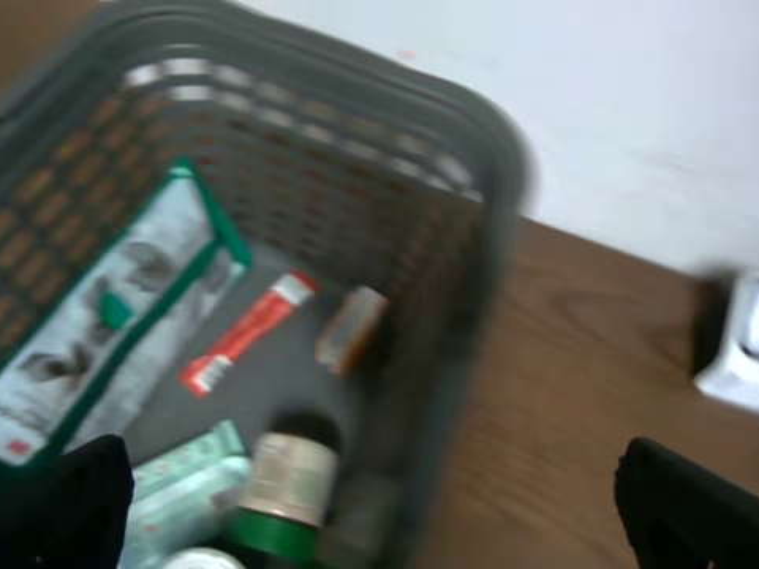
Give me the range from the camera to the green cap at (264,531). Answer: ~36.7 cm
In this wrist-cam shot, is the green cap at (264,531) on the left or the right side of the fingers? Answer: Left
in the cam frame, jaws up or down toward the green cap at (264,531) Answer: Down
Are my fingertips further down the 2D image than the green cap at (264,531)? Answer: No
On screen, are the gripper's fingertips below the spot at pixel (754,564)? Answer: No
